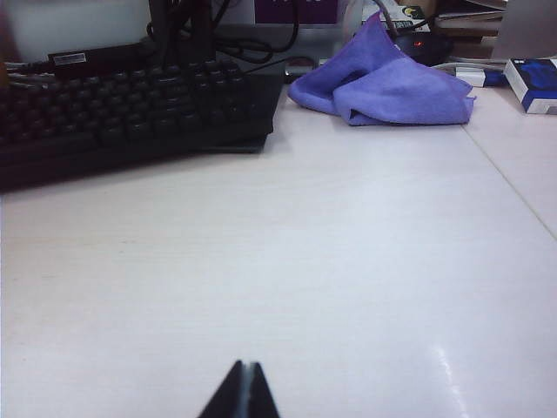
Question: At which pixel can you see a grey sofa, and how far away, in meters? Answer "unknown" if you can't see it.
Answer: unknown

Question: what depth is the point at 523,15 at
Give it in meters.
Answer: 0.544

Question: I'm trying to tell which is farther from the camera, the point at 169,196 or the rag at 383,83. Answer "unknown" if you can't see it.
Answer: rag at 383,83

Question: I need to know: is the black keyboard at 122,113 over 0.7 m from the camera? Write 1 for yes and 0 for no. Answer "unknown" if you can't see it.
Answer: 0

